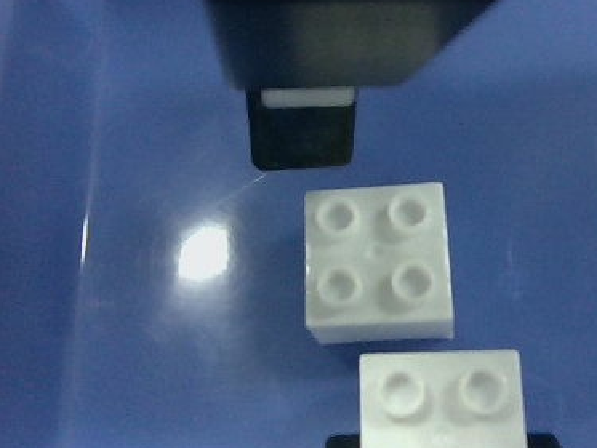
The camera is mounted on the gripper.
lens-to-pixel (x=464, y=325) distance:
7 inches
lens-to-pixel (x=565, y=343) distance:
7 inches
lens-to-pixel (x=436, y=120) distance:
8 inches
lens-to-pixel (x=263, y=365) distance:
7 inches
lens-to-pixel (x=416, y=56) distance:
3 inches
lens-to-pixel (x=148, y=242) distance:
8 inches
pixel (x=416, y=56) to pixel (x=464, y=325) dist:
4 inches
